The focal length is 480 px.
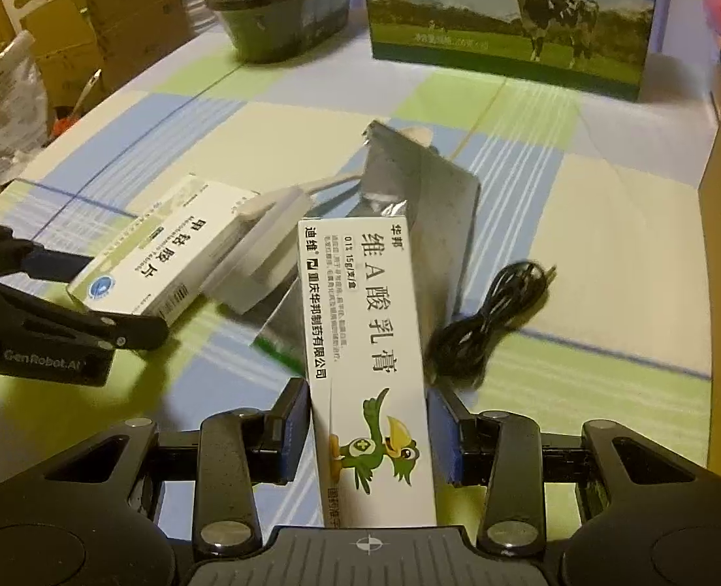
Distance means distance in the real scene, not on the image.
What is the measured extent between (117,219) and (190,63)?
28.6cm

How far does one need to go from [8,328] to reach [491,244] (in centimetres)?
25.6

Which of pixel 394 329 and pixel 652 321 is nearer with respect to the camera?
pixel 394 329

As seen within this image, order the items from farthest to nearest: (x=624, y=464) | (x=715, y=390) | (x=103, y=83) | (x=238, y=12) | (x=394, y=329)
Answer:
(x=103, y=83) → (x=238, y=12) → (x=715, y=390) → (x=394, y=329) → (x=624, y=464)

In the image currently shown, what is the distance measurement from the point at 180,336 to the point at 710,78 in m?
0.59

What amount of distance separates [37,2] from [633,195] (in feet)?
4.96

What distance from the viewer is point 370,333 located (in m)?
0.14

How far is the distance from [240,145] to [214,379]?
0.719 ft

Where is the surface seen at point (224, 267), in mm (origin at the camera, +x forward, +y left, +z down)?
(245, 70, -13)

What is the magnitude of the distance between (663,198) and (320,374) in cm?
29.1

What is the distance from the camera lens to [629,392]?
211 millimetres

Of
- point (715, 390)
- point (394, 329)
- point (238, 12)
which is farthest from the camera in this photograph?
point (238, 12)

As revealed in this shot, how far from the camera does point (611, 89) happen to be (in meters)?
0.38

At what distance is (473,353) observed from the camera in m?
0.23

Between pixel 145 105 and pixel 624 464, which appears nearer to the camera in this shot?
pixel 624 464

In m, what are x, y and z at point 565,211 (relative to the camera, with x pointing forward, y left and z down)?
(0.296, -0.133, -0.052)

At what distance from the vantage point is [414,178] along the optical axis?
0.25 meters

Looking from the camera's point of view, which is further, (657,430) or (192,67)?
(192,67)

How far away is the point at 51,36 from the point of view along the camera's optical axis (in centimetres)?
89.0

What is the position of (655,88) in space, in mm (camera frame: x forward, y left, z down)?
(398, -299, -205)

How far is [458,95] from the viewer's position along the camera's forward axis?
403 millimetres

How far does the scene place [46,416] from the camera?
0.23 metres

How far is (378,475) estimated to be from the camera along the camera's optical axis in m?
0.12
